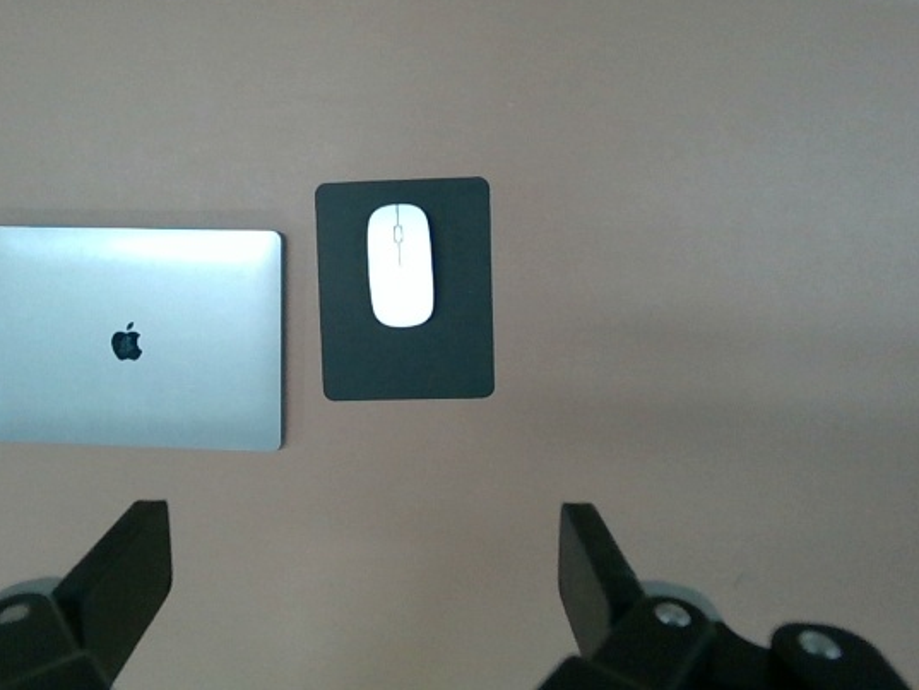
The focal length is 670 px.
<question>depth of the white mouse at x=397, y=231
In mm, please.</question>
<answer>616 millimetres.</answer>
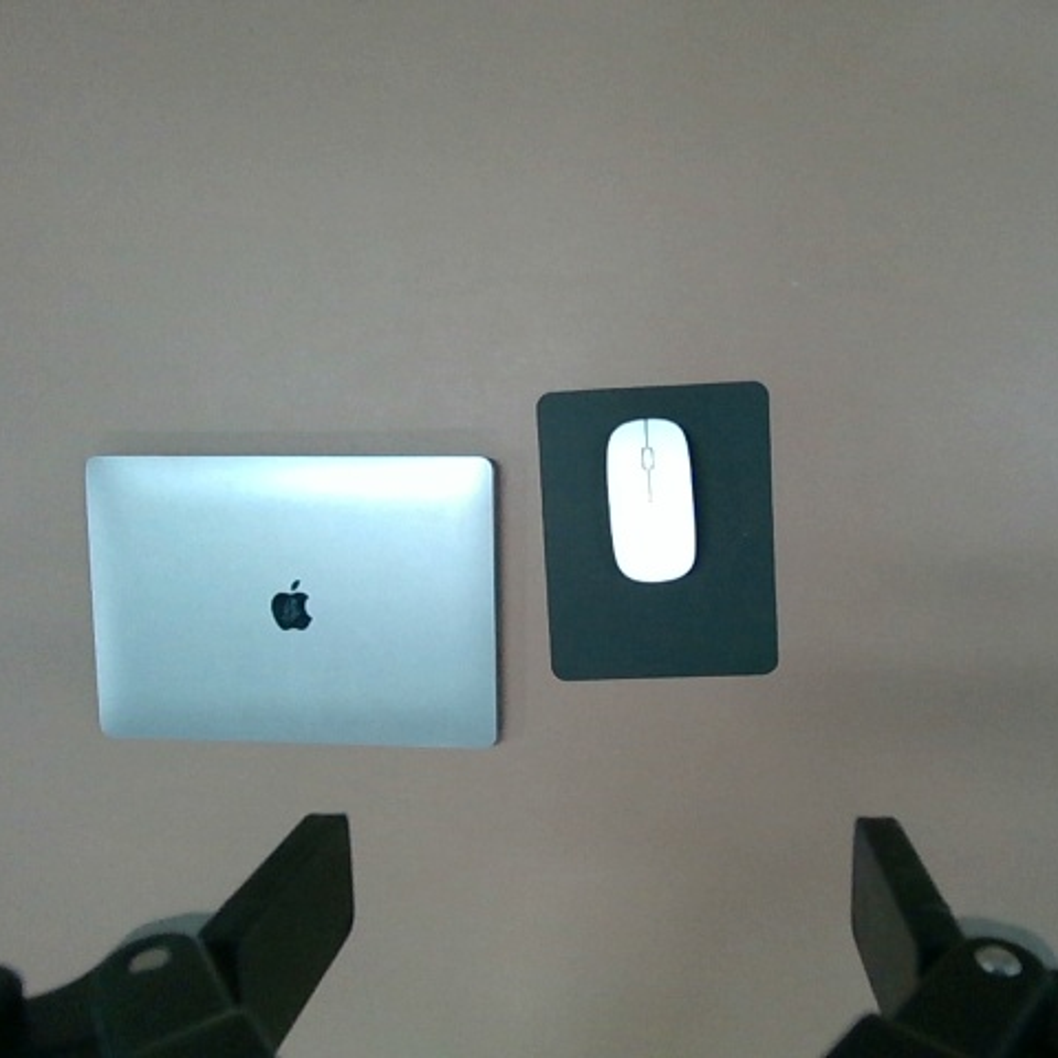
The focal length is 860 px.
<question>depth of the white mouse at x=644, y=461
In mm, please.</question>
<answer>597 millimetres.</answer>
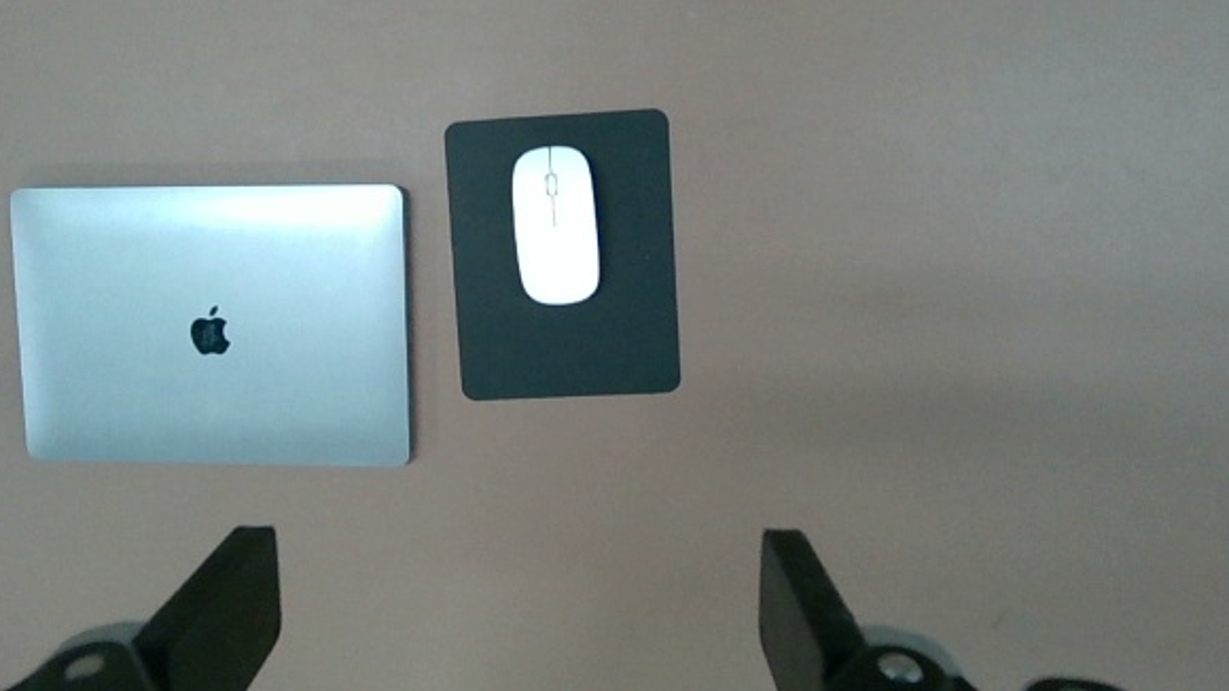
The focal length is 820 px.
<question>depth of the white mouse at x=551, y=176
In mm, please.</question>
<answer>594 millimetres.</answer>
